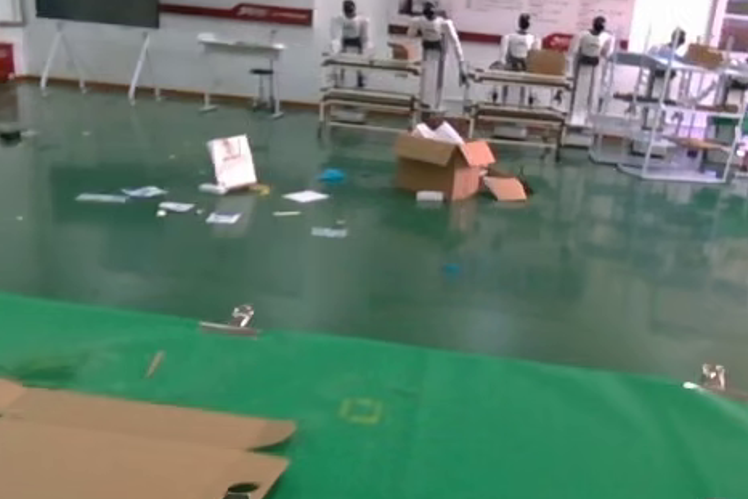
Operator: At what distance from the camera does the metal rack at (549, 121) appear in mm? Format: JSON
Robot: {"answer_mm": 6845}
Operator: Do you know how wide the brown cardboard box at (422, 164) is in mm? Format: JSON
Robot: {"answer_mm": 353}
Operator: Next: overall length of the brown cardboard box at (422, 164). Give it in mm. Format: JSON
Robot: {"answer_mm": 594}
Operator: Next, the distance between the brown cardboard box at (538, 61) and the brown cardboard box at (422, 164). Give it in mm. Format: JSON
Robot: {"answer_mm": 3000}
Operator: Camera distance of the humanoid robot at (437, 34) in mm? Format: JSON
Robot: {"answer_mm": 7094}
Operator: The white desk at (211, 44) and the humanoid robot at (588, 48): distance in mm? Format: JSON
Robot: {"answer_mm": 4440}
